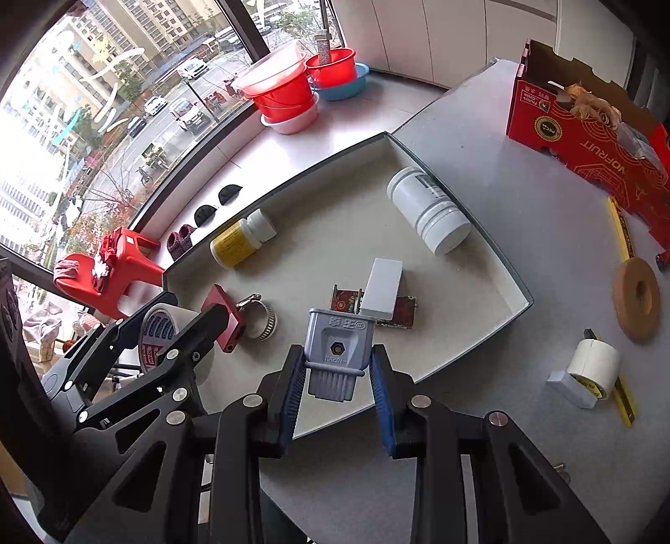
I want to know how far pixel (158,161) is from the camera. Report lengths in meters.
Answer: 1.101 meters, roughly.
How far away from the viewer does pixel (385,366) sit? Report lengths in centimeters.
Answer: Close to 10.2 centimeters.
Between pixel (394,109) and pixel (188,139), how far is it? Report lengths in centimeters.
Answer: About 112.2 centimeters.
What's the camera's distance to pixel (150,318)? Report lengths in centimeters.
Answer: 13.8 centimeters, roughly.
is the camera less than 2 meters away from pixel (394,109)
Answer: Yes
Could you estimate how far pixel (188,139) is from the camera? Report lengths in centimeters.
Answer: Estimated at 110.4 centimeters.
